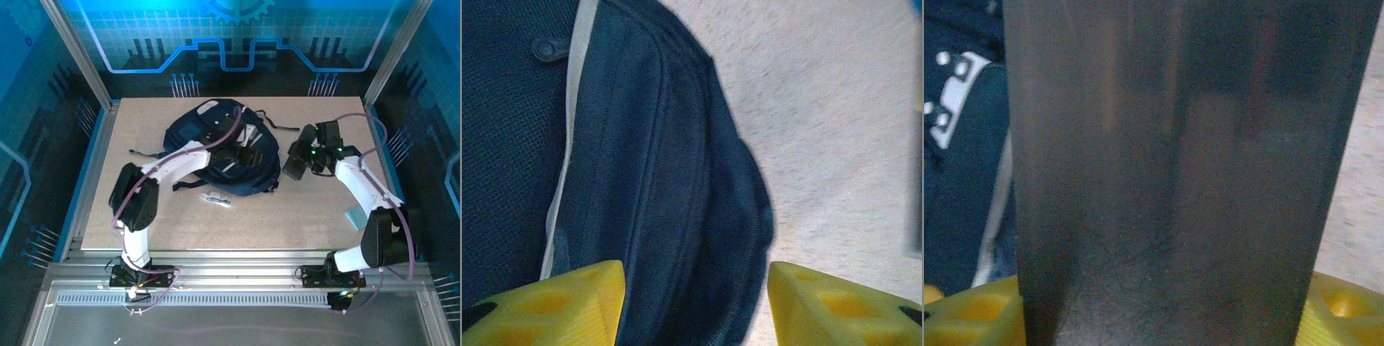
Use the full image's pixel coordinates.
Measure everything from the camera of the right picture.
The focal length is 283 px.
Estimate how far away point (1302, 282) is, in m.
0.062
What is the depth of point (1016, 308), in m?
0.066
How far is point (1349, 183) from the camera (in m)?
0.180
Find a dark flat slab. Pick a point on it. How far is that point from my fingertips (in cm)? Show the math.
Where the fingertips would meet: at (1158, 280), depth ≈ 9.3 cm
Dark flat slab: at (1168, 144), depth ≈ 5.4 cm
Forward = object depth − fingertip depth = 5.4 − 9.3 = -3.9 cm
Right of the fingertips ≈ 0.1 cm
Down from the fingertips ≈ -4.1 cm
Total distance = √(forward² + right² + down²) = √((-3.9)² + 0.1² + (-4.1)²) = 5.7 cm
